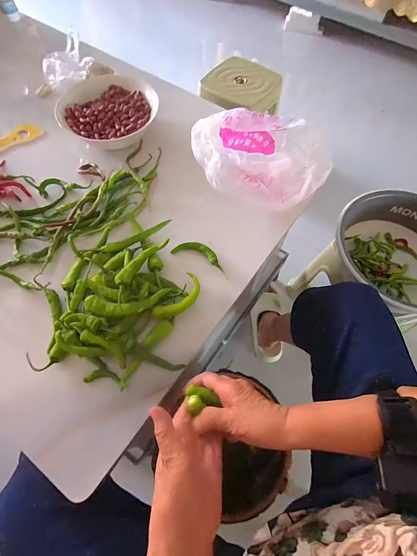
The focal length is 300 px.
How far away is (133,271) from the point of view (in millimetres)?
439

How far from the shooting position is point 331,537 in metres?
0.296

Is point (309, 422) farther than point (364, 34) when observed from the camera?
No

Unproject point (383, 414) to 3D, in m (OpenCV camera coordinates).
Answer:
(0.175, 0.136, 0.299)

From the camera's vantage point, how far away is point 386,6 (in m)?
1.563

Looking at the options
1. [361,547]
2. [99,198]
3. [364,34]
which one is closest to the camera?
[361,547]

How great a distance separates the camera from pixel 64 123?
0.563 meters

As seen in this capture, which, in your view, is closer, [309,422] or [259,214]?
[309,422]

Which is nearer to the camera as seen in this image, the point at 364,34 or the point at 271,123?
the point at 271,123

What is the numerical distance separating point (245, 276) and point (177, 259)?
0.119 metres

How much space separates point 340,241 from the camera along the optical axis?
64.2cm

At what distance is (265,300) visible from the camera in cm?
95.4

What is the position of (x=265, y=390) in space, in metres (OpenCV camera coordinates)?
(0.121, 0.238, 0.632)

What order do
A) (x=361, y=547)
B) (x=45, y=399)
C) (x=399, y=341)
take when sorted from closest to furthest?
(x=361, y=547), (x=45, y=399), (x=399, y=341)

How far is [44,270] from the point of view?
1.592ft

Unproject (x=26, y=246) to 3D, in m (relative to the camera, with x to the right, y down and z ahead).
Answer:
(-0.315, -0.054, 0.517)

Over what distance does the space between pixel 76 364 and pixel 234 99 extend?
1.137 m

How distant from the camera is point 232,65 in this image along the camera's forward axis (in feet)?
3.590

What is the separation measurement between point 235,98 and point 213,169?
0.849 meters

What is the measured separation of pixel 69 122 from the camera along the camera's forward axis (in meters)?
0.565

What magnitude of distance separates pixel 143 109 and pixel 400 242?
70.9 cm

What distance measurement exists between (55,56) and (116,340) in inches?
26.61

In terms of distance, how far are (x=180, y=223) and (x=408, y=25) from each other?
6.420 ft
